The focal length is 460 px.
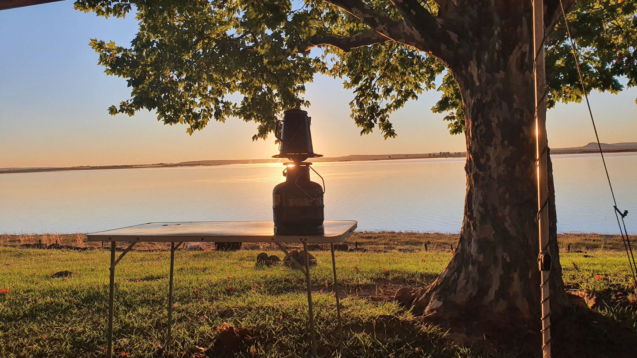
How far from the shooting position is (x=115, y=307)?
618 cm

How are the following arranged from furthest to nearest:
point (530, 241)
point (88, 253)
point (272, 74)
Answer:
point (88, 253)
point (272, 74)
point (530, 241)

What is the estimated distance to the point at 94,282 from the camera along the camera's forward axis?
7.75 metres

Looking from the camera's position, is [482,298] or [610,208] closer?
[482,298]

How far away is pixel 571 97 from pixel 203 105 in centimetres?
781

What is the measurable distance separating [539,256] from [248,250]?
34.6 feet

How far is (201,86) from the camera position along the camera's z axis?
9.46m

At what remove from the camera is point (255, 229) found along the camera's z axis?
4145mm

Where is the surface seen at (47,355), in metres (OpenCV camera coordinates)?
(-2.77, 1.81, 4.69)

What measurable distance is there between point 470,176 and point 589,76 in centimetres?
522

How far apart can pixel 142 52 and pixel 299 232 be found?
18.5 feet

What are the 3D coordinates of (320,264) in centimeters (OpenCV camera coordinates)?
(4, 172, 919)

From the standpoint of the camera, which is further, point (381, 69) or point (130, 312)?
point (381, 69)

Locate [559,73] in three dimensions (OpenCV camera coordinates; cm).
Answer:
(430, -188, 819)

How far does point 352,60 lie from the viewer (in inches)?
389

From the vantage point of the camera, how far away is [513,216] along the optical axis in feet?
15.8

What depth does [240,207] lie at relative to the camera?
128ft

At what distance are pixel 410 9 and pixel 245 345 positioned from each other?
4.11m

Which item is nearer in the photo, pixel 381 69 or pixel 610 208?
pixel 381 69

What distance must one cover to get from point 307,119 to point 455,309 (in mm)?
2664

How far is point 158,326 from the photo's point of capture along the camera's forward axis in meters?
5.38

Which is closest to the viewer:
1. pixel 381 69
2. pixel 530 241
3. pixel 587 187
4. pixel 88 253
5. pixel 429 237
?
pixel 530 241

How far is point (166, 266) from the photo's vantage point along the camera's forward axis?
377 inches
